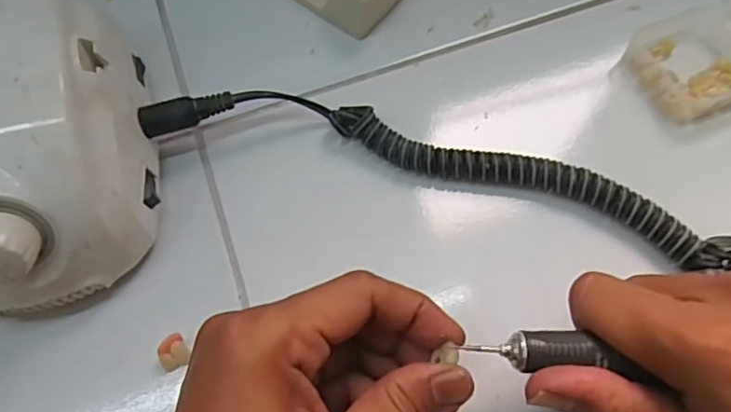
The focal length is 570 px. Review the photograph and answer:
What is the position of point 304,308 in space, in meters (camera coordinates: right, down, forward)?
(-0.022, 0.036, 0.201)

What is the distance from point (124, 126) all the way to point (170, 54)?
0.290 ft

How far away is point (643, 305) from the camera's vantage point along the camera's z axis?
0.687 feet

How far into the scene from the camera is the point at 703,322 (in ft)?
0.636

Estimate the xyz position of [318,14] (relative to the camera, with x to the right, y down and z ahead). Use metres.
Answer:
(-0.029, -0.115, 0.336)

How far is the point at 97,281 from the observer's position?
0.256 meters

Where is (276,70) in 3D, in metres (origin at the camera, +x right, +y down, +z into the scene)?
(-0.052, -0.078, 0.324)

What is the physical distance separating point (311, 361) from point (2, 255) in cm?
12.7

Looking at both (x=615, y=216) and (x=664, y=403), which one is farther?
(x=615, y=216)

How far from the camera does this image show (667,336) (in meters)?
0.197

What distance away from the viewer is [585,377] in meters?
0.210

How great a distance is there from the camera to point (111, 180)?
0.798ft

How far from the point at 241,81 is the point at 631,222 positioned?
217 millimetres

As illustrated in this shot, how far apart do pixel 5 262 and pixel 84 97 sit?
2.93 inches

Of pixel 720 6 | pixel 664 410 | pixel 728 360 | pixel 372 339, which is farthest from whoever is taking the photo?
pixel 720 6

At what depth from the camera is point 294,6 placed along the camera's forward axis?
0.343 meters

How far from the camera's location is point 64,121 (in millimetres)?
229

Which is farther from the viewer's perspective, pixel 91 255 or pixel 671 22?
pixel 671 22

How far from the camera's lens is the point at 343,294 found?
0.686 feet

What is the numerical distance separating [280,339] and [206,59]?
20.2cm

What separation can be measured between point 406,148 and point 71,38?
0.161 metres

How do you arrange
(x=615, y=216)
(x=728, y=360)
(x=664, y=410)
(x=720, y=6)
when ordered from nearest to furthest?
(x=728, y=360) < (x=664, y=410) < (x=615, y=216) < (x=720, y=6)

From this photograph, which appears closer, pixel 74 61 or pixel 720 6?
pixel 74 61
